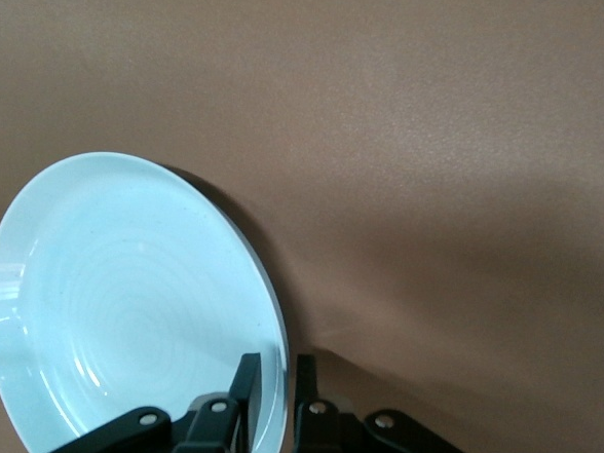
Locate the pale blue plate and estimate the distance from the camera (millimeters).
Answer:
[129,316], 196 millimeters

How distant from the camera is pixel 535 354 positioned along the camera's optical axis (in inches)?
5.27

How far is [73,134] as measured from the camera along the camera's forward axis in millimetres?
208

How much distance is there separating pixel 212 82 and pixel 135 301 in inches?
4.32

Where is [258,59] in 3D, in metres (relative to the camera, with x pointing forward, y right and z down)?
(0.164, -0.018, -0.069)

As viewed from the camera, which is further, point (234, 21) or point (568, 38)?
point (234, 21)

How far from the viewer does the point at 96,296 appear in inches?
8.00

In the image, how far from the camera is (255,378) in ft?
0.461

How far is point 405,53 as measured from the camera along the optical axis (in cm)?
14.2

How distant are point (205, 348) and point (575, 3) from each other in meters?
0.187

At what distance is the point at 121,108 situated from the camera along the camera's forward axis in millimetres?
195

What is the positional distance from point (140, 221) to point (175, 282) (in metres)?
0.033

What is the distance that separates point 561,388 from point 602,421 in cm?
1.5

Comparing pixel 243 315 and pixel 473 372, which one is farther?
pixel 243 315

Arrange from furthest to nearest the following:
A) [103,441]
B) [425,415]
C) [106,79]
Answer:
[106,79]
[425,415]
[103,441]

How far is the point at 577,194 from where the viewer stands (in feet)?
0.412

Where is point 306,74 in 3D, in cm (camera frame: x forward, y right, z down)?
(15.7, 0.2, -6.0)

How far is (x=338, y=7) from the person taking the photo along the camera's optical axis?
150mm
